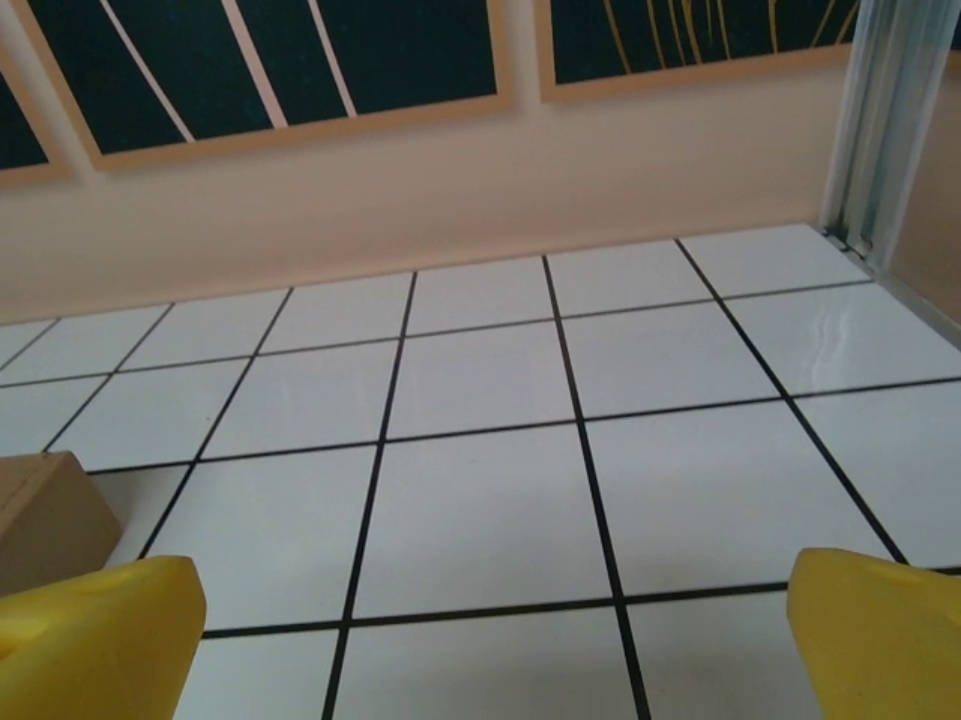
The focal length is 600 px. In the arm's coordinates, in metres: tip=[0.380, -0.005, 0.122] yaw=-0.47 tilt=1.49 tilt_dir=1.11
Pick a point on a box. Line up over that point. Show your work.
Box: pixel (57, 525)
Spot straight below the gripper: below the image
Gap right in the image ≈ -0.181 m
Gap up in the image ≈ 0.103 m
Image right, in the arm's axes = (cos(yaw), sin(yaw)) = (cos(-0.47), sin(-0.47)) = (0.892, -0.453)
Image up, in the arm's axes = (-sin(yaw), cos(yaw)) = (0.453, 0.892)
Move = gap right × image right + gap up × image up = -0.181 × (0.892, -0.453) + 0.103 × (0.453, 0.892) = (-0.115, 0.174) m
New position = tip + move = (0.380, -0.005) + (-0.115, 0.174) = (0.265, 0.169) m
Distance to move = √((-0.115)² + 0.174²) = 0.209 m
Lined up to begin with (within 0.02 m)? 0.209 ≥ 0.02, so no
